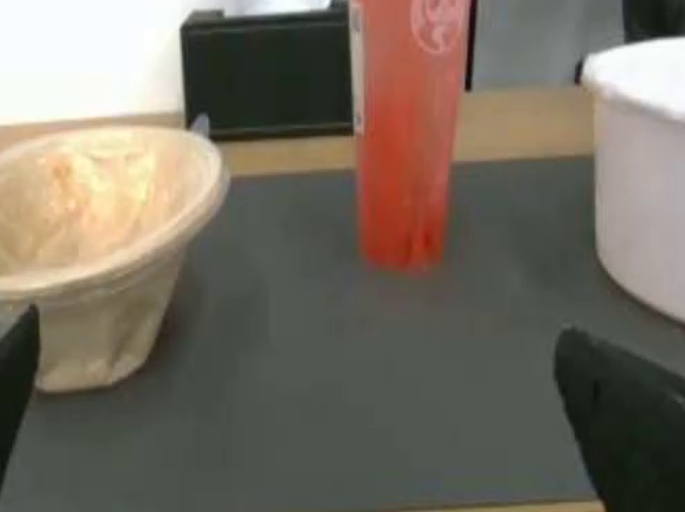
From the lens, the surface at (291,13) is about 75 cm away.
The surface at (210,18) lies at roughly 71 cm from the camera.
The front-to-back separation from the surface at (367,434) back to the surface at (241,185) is 29 cm.
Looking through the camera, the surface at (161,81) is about 84 cm away.
